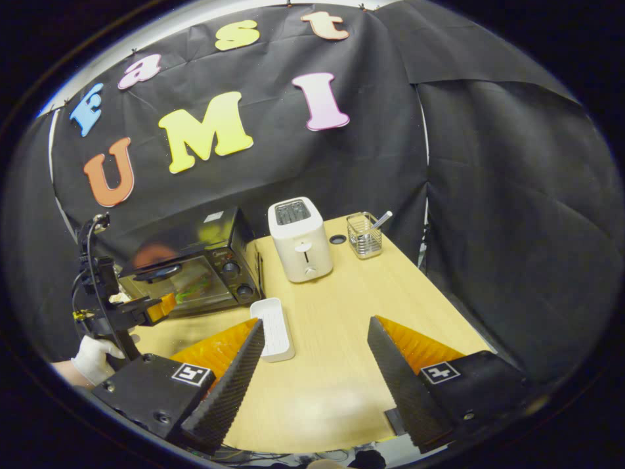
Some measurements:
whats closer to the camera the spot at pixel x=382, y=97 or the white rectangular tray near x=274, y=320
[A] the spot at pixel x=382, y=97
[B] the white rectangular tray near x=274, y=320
[B] the white rectangular tray near x=274, y=320

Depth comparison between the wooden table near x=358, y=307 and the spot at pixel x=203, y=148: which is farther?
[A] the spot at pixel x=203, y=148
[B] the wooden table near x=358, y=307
[A] the spot at pixel x=203, y=148

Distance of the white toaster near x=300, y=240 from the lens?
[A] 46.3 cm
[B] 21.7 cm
[A] 46.3 cm

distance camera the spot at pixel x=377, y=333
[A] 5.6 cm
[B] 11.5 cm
[B] 11.5 cm

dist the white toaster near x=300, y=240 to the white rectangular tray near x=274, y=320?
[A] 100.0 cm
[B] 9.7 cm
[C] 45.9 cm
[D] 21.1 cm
[D] 21.1 cm

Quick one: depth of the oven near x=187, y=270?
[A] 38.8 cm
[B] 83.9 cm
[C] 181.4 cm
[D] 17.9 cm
[A] 38.8 cm

